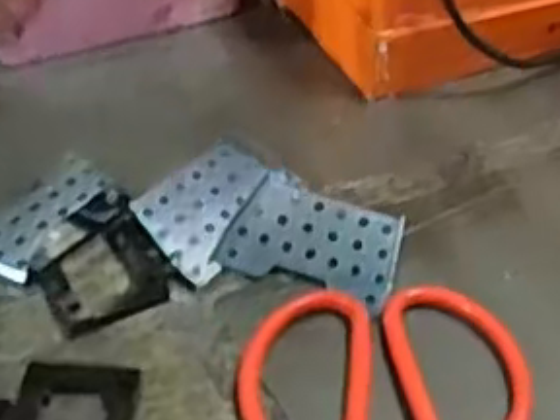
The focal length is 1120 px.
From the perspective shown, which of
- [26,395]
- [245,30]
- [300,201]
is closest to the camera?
[26,395]

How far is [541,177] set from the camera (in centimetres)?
50.9

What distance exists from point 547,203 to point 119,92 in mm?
211

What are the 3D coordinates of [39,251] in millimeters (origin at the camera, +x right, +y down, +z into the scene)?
(-96, 17, 461)

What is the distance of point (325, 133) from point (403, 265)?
0.092m

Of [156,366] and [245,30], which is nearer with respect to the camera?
[156,366]

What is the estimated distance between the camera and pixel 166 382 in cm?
41.6

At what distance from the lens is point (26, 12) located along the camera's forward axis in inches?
21.49

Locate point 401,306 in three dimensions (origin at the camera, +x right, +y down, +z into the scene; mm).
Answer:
(48, 38, 436)

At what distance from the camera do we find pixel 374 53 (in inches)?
20.94

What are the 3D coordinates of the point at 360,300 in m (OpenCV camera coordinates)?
(0.032, 0.036, 0.443)

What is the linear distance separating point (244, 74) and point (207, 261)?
0.135 meters

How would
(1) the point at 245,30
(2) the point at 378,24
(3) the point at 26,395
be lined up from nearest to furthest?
1. (3) the point at 26,395
2. (2) the point at 378,24
3. (1) the point at 245,30

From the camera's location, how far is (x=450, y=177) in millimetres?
504

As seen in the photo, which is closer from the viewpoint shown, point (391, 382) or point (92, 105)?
point (391, 382)

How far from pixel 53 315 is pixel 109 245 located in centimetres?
4.2

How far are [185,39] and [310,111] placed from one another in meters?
0.087

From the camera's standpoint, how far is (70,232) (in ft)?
1.542

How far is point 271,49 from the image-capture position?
22.67 inches

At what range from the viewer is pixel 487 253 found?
0.469m

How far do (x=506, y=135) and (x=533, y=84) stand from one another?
4.6 centimetres

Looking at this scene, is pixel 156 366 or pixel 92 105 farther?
pixel 92 105

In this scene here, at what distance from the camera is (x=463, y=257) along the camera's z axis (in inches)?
18.37
